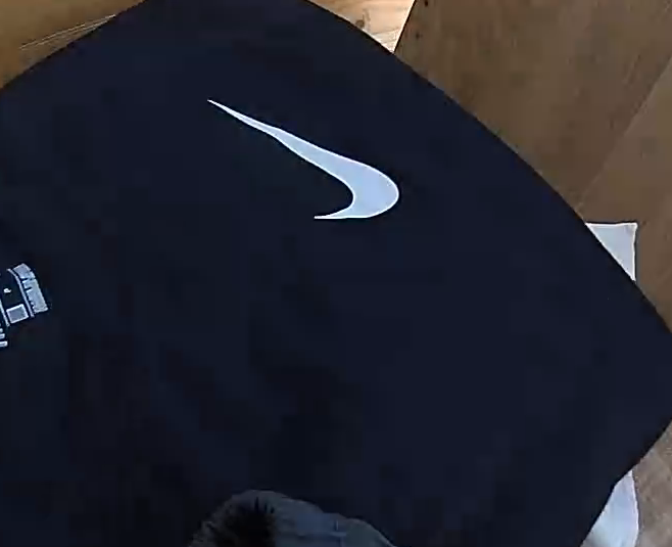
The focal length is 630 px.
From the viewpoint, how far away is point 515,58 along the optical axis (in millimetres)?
309

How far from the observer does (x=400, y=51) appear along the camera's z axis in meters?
0.365

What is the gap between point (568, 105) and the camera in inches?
11.61

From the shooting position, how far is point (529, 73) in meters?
0.305

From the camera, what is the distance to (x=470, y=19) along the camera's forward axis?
32.2 centimetres

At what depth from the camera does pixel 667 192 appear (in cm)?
26.6

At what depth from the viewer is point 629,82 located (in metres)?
0.266

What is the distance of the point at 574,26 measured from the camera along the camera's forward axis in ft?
0.912
